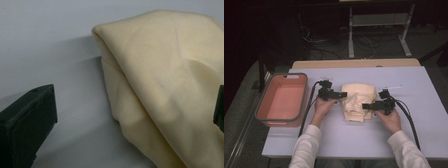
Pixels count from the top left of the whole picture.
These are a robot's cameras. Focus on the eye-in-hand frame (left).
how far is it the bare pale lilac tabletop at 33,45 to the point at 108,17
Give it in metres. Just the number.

0.085

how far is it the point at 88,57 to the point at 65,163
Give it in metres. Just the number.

0.082

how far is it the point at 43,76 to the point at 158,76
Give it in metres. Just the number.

0.080

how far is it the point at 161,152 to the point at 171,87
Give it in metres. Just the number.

0.042

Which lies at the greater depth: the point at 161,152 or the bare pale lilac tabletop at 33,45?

bare pale lilac tabletop at 33,45

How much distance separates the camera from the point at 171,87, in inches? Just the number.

4.4

